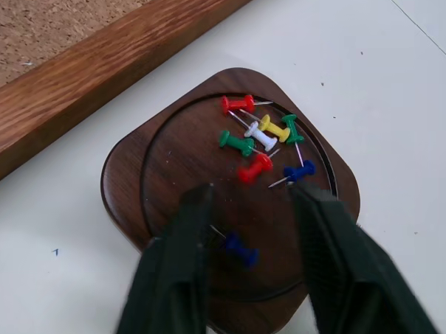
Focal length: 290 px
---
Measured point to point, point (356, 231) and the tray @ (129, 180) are 0.08 m apart.
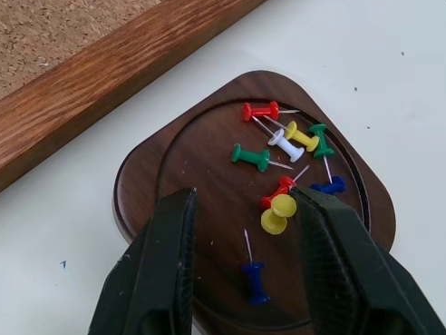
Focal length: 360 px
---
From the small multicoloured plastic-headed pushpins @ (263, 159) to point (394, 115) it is 0.08 m.
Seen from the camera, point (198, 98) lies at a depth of 0.15 m.
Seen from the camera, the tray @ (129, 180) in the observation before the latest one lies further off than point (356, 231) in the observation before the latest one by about 0.04 m.
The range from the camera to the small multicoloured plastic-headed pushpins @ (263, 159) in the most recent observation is 0.14 m.
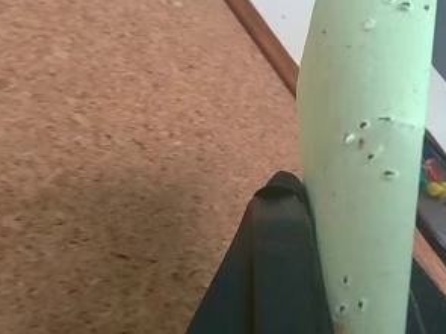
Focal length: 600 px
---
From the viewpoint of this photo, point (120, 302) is 0.13 m away.
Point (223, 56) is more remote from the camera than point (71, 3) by 0.05 m.
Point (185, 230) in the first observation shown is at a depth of 0.07 m.
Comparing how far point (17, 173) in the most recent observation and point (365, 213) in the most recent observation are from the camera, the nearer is point (365, 213) in the most recent observation.
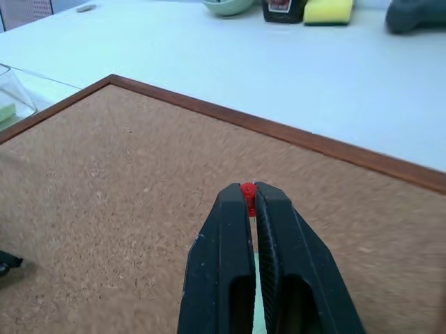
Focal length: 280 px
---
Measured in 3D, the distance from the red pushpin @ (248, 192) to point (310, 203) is 0.09 m.
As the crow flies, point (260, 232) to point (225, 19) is 0.51 m.
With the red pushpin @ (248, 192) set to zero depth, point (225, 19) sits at 0.40 m.
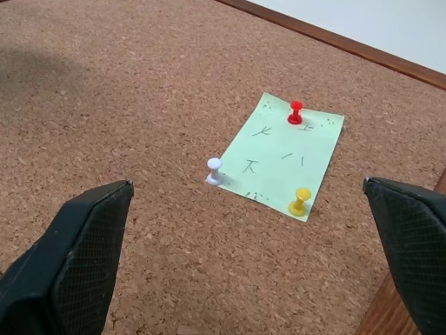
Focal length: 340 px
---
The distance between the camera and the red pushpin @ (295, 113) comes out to 0.20 m.
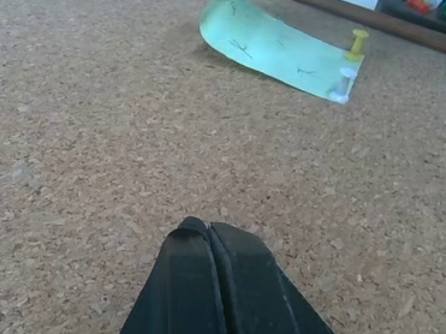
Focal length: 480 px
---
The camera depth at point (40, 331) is 0.09 m.
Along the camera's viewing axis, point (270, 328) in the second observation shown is 0.12 m out.
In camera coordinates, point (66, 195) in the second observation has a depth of 0.12 m.
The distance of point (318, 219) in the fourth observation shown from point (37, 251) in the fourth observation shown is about 0.18 m.
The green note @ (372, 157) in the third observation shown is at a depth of 0.07 m.
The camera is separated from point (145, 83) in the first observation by 0.13 m.
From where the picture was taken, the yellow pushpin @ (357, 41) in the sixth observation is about 0.22 m away.
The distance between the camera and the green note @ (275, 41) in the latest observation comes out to 0.22 m.
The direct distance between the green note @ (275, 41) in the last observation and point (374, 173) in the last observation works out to 0.09 m.
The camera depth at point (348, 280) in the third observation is 0.07 m.
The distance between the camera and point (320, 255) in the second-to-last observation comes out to 0.14 m.
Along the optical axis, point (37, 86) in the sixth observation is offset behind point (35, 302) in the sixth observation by 0.07 m.
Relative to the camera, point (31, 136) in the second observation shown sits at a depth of 0.11 m.
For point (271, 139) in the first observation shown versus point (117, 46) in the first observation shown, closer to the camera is point (117, 46) in the first observation shown.
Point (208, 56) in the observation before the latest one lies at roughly 0.24 m from the camera.
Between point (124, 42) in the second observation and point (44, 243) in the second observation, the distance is 0.07 m.
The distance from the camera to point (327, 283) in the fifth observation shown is 0.13 m.
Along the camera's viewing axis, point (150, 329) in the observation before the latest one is 0.12 m out.
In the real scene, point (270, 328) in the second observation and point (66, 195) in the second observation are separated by 0.08 m, point to point.
